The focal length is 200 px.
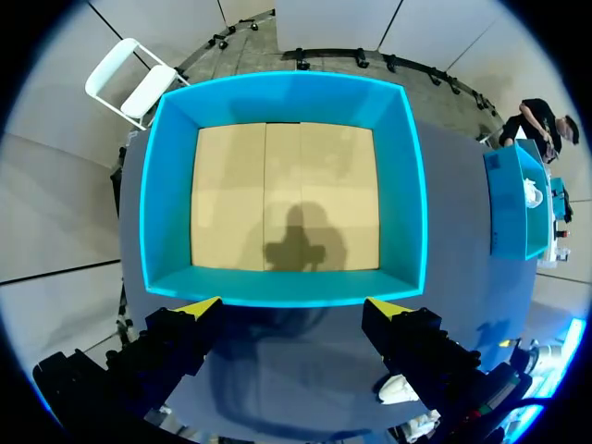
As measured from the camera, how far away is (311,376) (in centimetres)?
34.3

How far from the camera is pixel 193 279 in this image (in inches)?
10.13

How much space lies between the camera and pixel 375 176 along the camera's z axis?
13.44 inches

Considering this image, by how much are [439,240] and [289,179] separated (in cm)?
34.9

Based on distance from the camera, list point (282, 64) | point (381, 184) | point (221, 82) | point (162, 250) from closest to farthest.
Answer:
point (221, 82) → point (162, 250) → point (381, 184) → point (282, 64)

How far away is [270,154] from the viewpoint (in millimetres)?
339

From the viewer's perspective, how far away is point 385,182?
31.2 centimetres

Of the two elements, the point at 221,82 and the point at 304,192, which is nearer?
the point at 221,82

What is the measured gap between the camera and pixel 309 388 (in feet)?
1.125

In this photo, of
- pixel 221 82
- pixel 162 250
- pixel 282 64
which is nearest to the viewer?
pixel 221 82

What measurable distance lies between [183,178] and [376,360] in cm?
55.8

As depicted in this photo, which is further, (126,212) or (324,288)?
(126,212)

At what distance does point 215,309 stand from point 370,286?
0.213m

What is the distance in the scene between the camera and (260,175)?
339mm

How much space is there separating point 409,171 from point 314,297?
8.18 inches

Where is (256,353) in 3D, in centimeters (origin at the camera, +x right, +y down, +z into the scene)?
(-7.9, 26.7, 34.3)

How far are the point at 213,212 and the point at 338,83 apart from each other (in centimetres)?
30.0

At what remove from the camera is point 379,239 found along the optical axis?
341 mm

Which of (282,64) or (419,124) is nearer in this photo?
(419,124)

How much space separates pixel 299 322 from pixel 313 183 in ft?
0.855

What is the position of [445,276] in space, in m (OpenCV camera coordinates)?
(0.352, 0.116, 0.346)

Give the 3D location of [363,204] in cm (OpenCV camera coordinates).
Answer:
(12.5, -3.9, 34.1)

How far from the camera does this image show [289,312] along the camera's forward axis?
344 mm
